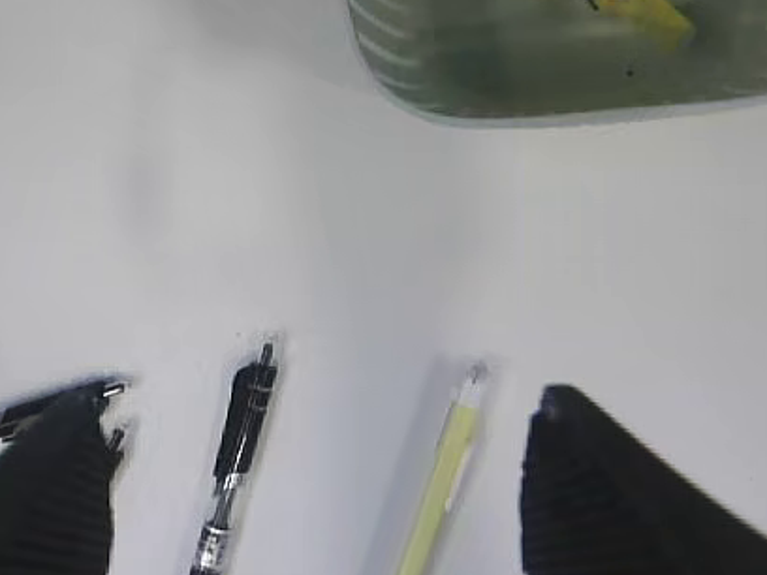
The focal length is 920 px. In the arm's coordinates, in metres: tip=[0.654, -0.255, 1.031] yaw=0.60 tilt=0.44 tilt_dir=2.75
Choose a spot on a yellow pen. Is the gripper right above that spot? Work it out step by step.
Yellow pen: pixel (457, 435)
Going straight down, the gripper lands at: (450, 247)
Gap right in the image ~ 0.005 m
Gap up in the image ~ -0.067 m
Image right, in the arm's axes = (cos(yaw), sin(yaw)) = (cos(0.60), sin(0.60)) = (0.825, 0.565)
Image up, in the arm's axes = (-sin(yaw), cos(yaw)) = (-0.565, 0.825)
Move = gap right * image right + gap up * image up = 0.005 * (0.825, 0.565) + (-0.067) * (-0.565, 0.825) = (0.042, -0.052) m
Target = tip + move = (0.654, -0.255) + (0.042, -0.052) = (0.696, -0.307) m
Length of the move = sqrt(0.042**2 + (-0.052)**2) = 0.067 m
Lined up (within 0.02 m)? 0.067 >= 0.02, so no
